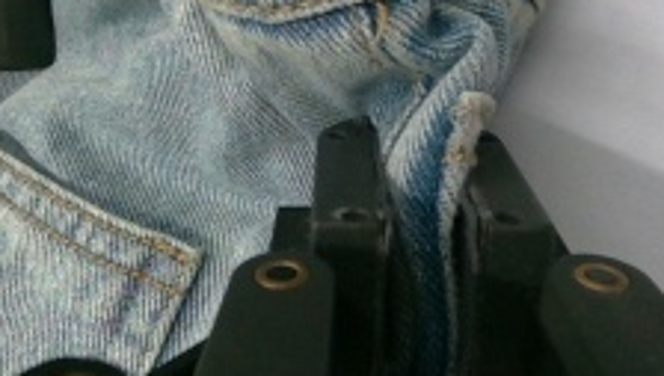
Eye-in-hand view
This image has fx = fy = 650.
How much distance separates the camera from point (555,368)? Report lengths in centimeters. 6.3 cm.
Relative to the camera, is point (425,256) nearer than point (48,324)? Yes.
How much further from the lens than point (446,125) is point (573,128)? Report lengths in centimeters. 2.8 cm.
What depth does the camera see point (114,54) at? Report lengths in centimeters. 13.9 cm.
